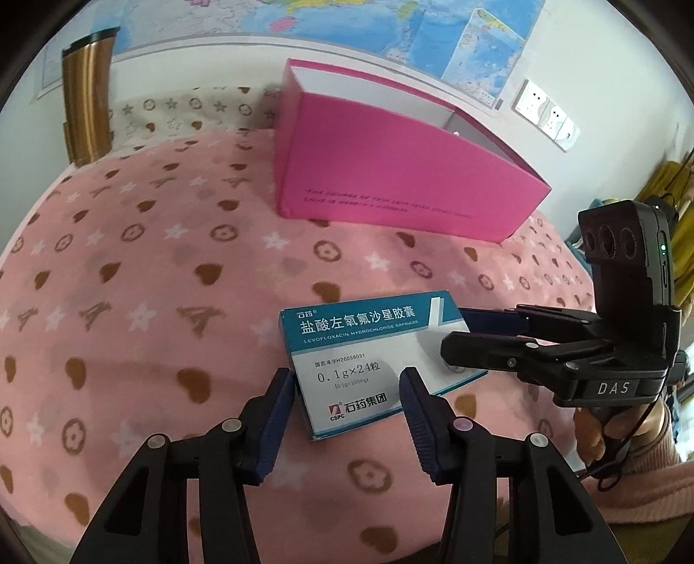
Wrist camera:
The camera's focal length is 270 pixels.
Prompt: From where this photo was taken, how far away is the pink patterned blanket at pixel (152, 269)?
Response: 14.1 centimeters

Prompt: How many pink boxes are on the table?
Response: One

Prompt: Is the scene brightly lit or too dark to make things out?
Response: Brightly lit

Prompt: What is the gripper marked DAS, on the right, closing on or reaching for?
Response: A teal and white medicine box

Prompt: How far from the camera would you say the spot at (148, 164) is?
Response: 20.5 centimeters

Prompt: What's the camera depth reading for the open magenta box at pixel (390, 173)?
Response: 19.0 centimeters

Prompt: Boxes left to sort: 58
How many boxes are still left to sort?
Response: 58 boxes

